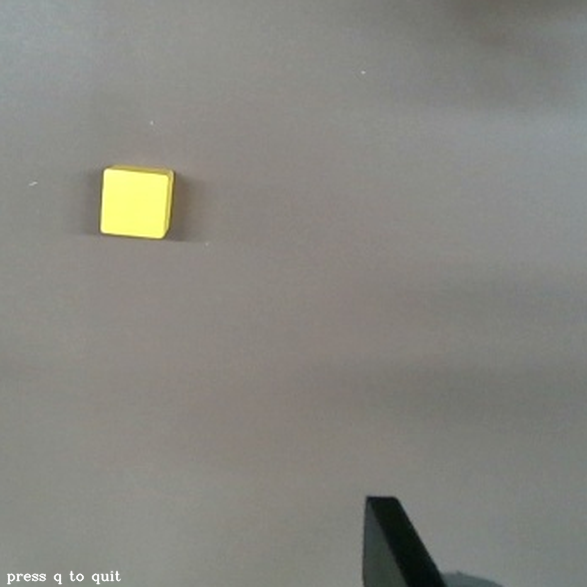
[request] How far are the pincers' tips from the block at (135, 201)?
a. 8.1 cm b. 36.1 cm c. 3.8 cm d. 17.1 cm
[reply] b
